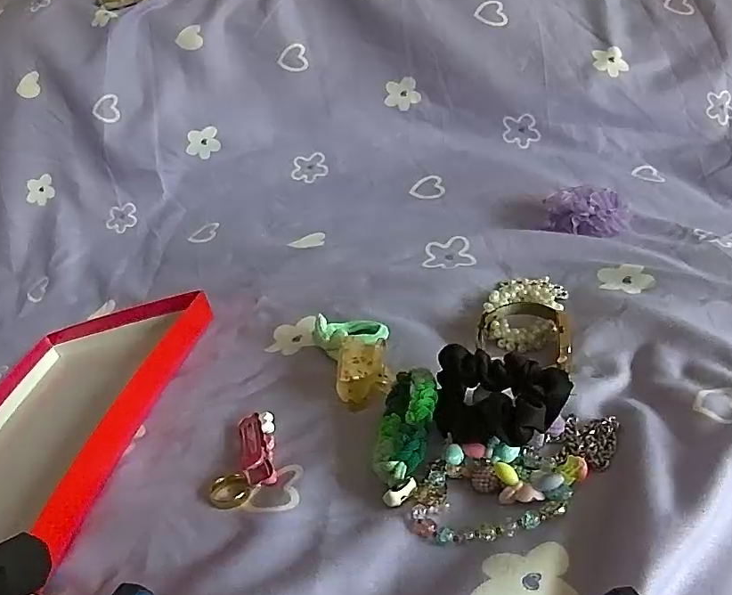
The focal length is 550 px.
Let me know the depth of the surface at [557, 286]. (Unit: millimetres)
385 millimetres or so.
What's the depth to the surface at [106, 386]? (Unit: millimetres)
I'd estimate 418 millimetres.
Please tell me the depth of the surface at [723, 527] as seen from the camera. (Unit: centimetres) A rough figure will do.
Close to 18 centimetres.
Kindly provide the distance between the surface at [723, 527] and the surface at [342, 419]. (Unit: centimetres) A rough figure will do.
21 centimetres
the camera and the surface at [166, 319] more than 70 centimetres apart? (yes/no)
No.
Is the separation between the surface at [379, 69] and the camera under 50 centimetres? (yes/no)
No.
